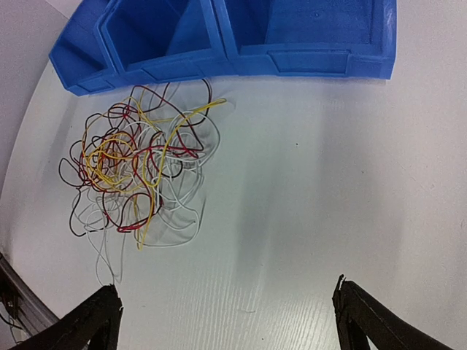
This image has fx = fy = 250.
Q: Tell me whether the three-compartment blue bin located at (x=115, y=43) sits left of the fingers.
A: yes
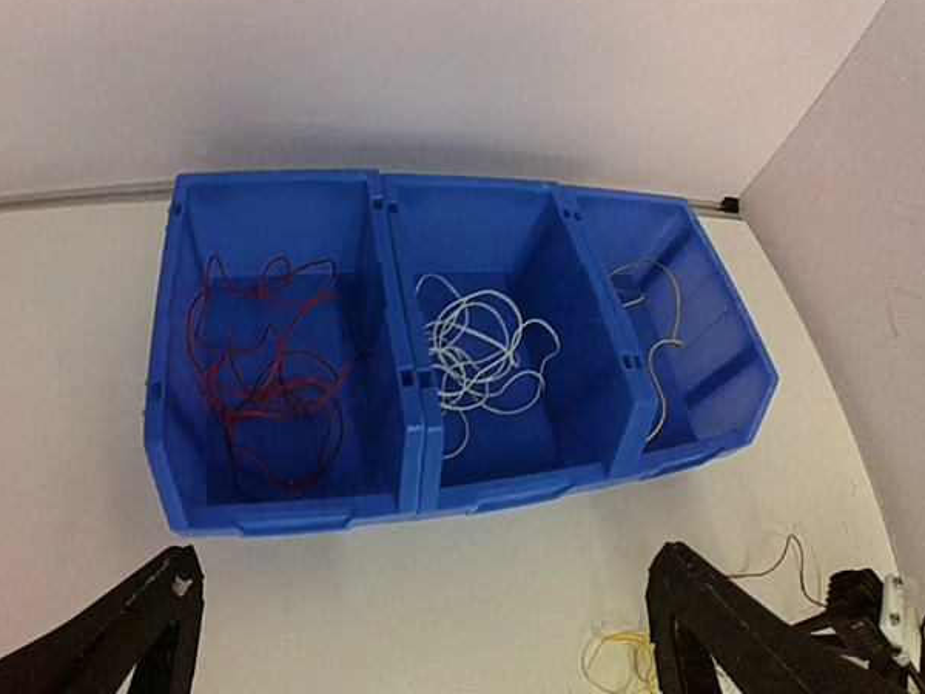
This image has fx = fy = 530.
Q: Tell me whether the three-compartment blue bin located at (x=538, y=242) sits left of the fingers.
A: no
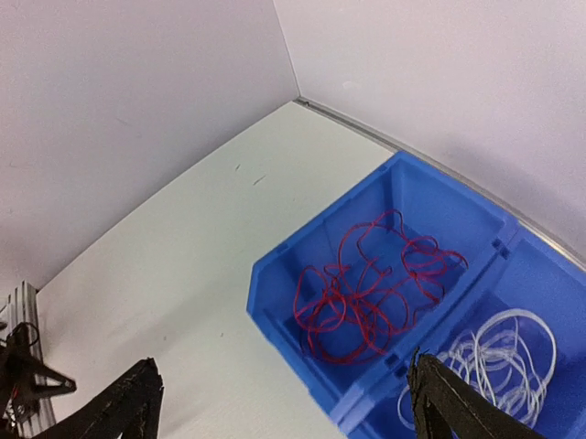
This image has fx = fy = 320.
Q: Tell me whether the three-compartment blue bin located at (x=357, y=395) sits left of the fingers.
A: no
